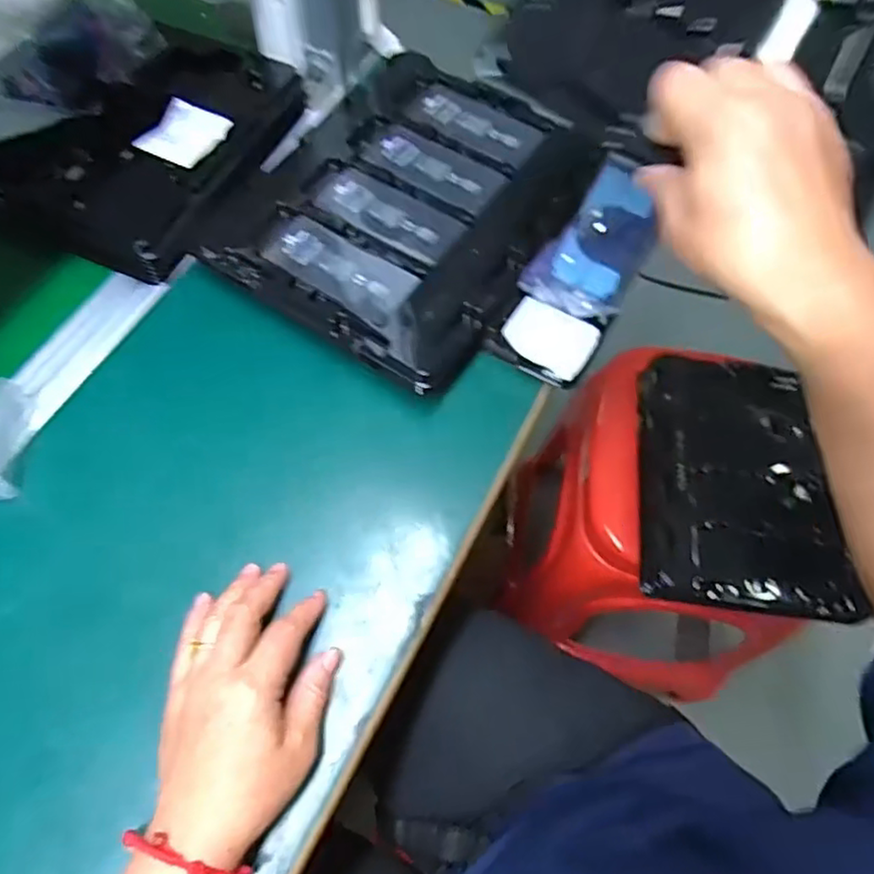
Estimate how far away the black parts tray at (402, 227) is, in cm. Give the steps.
Edge pixels: (239, 187), (575, 381)
Physical span ~ 30.4 cm
Span in pixels = sqrt((575 - 239)**2 + (381 - 187)**2) = 388 px
Focal length ~ 660 px
Depth = focal length * physical span / span in pixels = 660 * 30.4 / 388 = 51.7 cm
